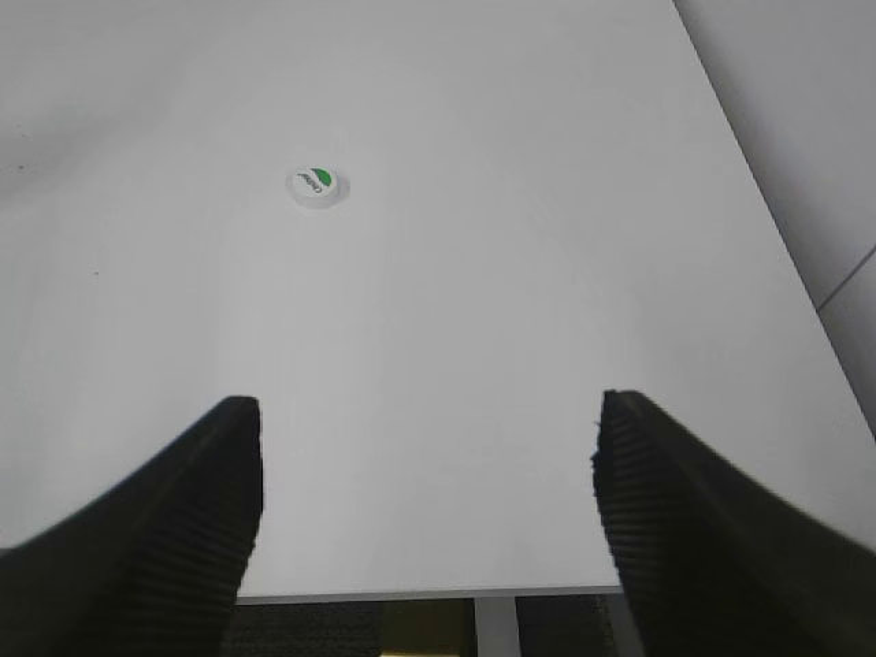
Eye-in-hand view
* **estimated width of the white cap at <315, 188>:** 36 mm
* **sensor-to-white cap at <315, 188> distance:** 458 mm
